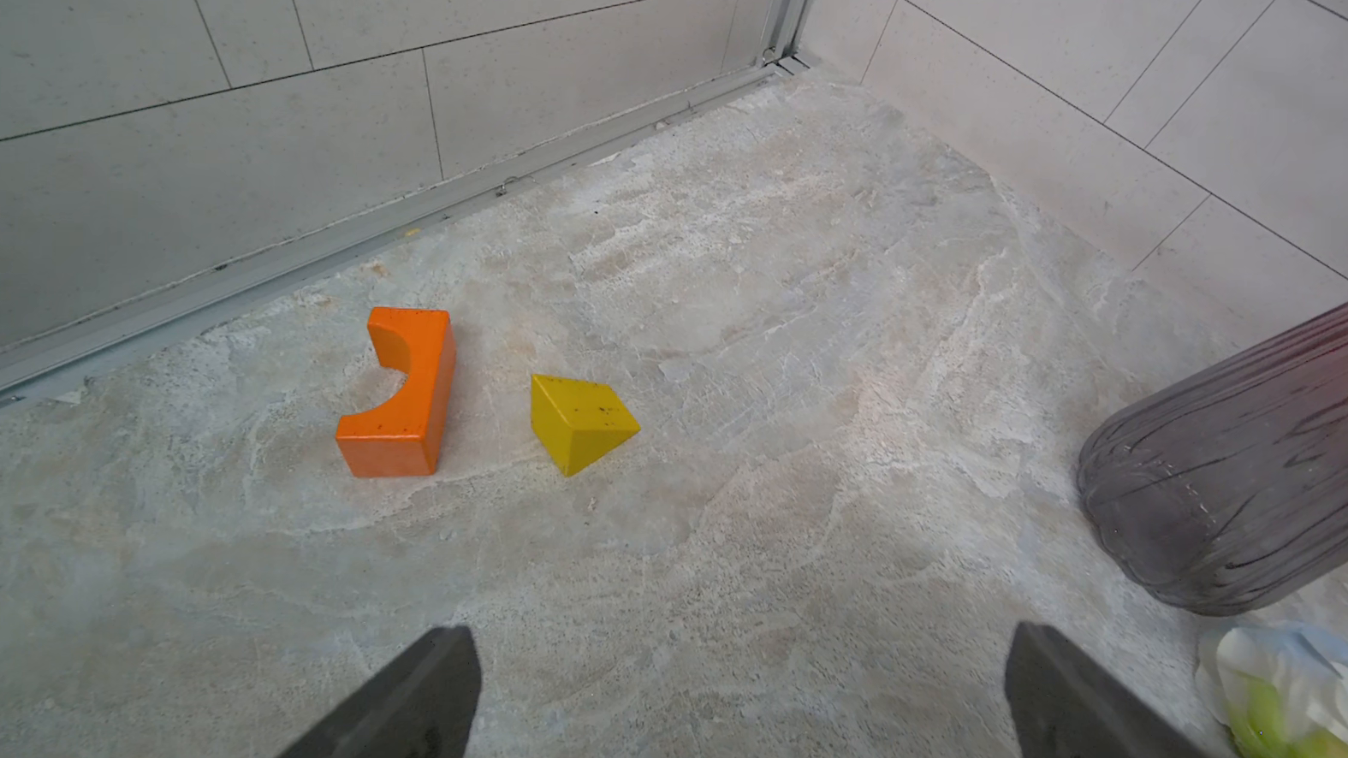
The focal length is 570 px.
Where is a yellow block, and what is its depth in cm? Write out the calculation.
Location: (582, 419)
Edges: (552, 376), (604, 454)
Apparent size = √((604 - 552)² + (454 - 376)²) = 94 px
Real size ≈ 3.9 cm
Depth = focal length · real size / apparent size = 570 · 3.9 / 94 = 23.6 cm
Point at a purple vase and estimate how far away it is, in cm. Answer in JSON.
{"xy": [1284, 458], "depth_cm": 24.6}
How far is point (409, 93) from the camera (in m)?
0.336
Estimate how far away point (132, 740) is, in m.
0.167
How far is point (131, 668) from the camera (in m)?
0.176
